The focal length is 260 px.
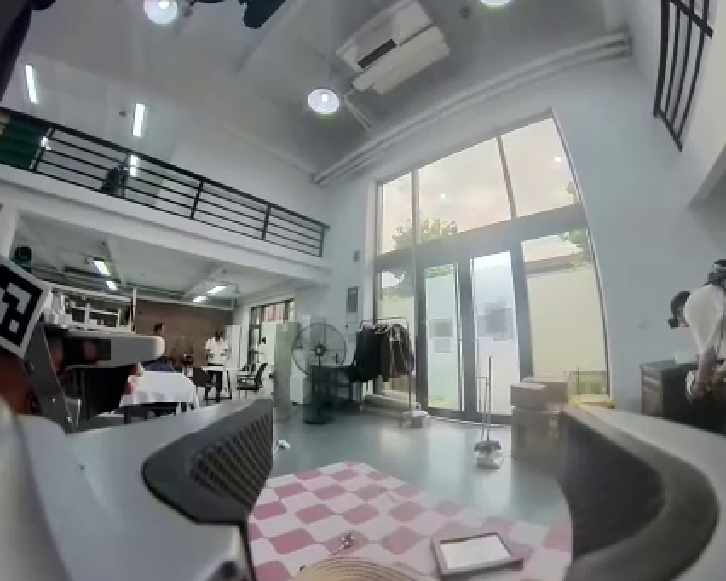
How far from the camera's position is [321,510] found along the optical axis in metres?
0.526

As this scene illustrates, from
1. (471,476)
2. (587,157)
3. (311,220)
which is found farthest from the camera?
(311,220)

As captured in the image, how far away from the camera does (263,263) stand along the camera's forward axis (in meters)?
4.337

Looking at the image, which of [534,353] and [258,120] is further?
[258,120]

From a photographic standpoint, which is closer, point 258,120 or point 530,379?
point 530,379

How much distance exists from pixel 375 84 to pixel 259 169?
272.6 centimetres

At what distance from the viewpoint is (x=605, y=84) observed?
6.112 feet

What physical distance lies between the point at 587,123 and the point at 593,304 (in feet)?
7.749

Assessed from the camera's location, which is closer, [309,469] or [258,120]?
[309,469]

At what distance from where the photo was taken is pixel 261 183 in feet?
15.644

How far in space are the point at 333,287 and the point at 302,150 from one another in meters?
3.150

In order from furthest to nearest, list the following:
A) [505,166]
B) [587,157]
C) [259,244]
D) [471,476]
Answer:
[259,244]
[505,166]
[587,157]
[471,476]

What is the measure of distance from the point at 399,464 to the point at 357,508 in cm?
194.2

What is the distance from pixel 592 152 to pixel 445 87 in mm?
2810

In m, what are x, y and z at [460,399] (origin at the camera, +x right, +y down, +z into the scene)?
(1.341, 1.563, 3.280)

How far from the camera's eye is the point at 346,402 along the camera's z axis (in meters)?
4.315

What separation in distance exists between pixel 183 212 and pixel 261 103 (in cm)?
286.5

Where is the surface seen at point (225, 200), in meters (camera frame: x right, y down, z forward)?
(-2.379, -1.506, 4.097)

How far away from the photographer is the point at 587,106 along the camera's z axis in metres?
2.104

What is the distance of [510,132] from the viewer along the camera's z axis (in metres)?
3.185

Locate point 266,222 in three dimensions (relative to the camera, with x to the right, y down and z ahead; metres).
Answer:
(-1.821, -1.254, 4.668)

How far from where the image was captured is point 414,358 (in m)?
3.915

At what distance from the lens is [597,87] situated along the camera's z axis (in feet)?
6.453
